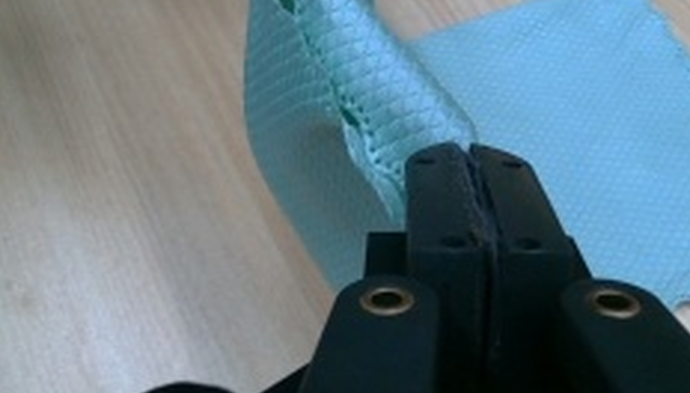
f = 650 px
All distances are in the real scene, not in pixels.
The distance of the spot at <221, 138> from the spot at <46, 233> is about 6.3 centimetres.
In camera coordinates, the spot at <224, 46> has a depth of 24.7 centimetres.
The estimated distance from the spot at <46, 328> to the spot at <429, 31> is 16.5 centimetres.
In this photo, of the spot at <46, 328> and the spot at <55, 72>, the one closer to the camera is the spot at <46, 328>.
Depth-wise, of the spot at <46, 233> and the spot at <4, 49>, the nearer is the spot at <46, 233>.
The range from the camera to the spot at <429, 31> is 24.6 centimetres.
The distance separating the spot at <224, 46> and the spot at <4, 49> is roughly 8.2 centimetres.
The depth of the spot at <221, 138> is 22.9 centimetres.
